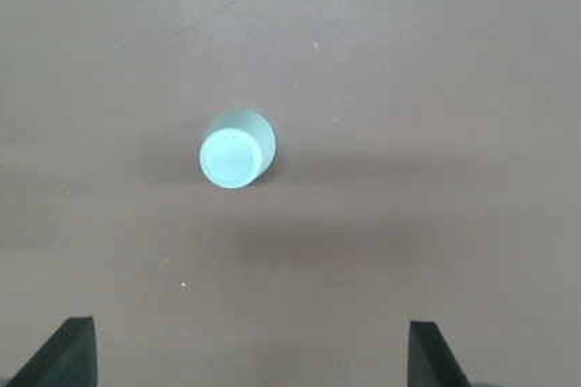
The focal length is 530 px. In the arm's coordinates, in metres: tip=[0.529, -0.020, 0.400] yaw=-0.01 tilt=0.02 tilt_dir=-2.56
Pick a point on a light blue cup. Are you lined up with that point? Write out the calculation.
Light blue cup: pixel (239, 144)
Going straight down, the gripper lands at: (286, 148)
Offset right in the image ~ -0.040 m
Offset up in the image ~ 0.017 m
Image right, in the arm's axes = (cos(yaw), sin(yaw)) = (cos(-0.01), sin(-0.01)) = (1.000, -0.010)
Image up, in the arm's axes = (-sin(yaw), cos(yaw)) = (0.010, 1.000)
Move = offset right * image right + offset up * image up = -0.040 * (1.000, -0.010) + 0.017 * (0.010, 1.000) = (-0.040, 0.017) m
Target = tip + move = (0.529, -0.020) + (-0.040, 0.017) = (0.489, -0.003) m
Length of the move = sqrt((-0.040)**2 + 0.017**2) = 0.043 m
Lined up (within 0.02 m)? 0.043 >= 0.02, so no
